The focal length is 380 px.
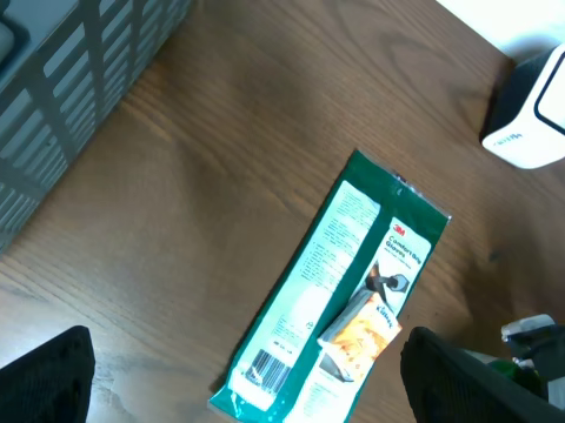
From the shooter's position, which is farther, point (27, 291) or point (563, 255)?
point (563, 255)

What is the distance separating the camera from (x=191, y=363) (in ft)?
1.148

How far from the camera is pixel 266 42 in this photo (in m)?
0.416

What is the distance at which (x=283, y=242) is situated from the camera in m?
0.396

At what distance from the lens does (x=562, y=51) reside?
1.483ft

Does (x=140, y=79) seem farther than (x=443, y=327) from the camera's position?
No

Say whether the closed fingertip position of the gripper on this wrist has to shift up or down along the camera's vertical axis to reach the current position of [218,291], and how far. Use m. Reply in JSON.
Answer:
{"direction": "down", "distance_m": 0.044}

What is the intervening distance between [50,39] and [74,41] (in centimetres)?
2.3

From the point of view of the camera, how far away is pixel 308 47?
17.13 inches

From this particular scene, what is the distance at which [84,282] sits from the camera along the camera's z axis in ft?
1.064

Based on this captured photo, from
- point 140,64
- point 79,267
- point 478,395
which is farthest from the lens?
point 79,267

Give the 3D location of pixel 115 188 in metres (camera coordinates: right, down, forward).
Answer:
(-0.155, -0.021, 0.343)

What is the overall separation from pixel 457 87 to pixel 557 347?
319 mm

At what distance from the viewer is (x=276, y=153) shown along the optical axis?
40.5cm

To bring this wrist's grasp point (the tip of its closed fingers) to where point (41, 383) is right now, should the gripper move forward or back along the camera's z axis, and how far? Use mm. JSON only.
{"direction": "back", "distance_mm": 26}

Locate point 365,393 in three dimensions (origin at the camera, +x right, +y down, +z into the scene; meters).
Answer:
(0.086, 0.191, 0.408)

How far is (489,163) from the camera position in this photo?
0.510m

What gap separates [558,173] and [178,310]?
0.535 meters

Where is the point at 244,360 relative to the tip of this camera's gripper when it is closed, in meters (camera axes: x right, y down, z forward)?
(-0.028, 0.106, 0.261)

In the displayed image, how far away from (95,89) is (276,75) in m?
0.233

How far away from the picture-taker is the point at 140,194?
35.0 centimetres

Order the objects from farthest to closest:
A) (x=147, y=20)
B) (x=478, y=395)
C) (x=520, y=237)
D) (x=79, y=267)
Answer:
(x=520, y=237) → (x=79, y=267) → (x=147, y=20) → (x=478, y=395)

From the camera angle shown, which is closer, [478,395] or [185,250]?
[478,395]

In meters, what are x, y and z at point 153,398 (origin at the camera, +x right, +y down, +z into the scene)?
(-0.117, 0.170, 0.334)

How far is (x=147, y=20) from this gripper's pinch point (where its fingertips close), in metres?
0.213

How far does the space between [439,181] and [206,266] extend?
0.299 m

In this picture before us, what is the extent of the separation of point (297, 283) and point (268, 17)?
11.46 inches
